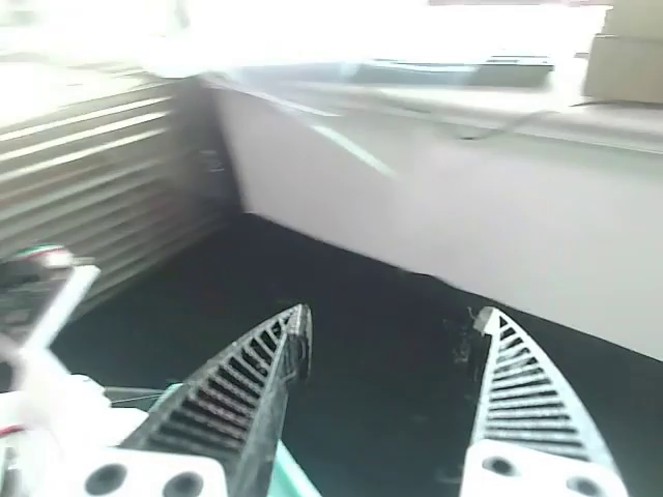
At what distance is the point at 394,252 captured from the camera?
0.683 m

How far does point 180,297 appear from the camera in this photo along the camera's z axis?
27.04 inches

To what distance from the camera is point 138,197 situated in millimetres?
738

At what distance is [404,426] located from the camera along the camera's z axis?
1.586ft

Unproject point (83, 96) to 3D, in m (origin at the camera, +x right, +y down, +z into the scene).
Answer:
(-0.351, -0.204, 0.630)

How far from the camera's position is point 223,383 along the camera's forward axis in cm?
10.2

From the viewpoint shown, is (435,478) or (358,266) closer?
(435,478)

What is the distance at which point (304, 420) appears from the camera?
0.497 metres

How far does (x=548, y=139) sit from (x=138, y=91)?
0.557 metres

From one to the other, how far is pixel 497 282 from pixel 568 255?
0.104m

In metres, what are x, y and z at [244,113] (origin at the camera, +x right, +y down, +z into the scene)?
(-0.156, -0.213, 0.736)

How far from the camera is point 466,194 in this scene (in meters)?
0.540

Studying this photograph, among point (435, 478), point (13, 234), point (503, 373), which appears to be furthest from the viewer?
point (13, 234)

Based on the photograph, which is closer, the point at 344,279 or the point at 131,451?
the point at 131,451

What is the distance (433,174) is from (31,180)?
520 millimetres

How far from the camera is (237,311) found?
2.138 feet

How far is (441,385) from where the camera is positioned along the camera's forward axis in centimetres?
52.3

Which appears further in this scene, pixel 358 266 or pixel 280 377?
pixel 358 266

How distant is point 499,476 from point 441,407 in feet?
1.488

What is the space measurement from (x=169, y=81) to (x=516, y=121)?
0.529 m

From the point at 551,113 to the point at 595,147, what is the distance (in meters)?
0.051

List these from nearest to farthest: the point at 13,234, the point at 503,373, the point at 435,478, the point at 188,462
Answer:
the point at 188,462 → the point at 503,373 → the point at 435,478 → the point at 13,234

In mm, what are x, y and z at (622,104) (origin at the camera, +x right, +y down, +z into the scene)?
(237, -123, 399)
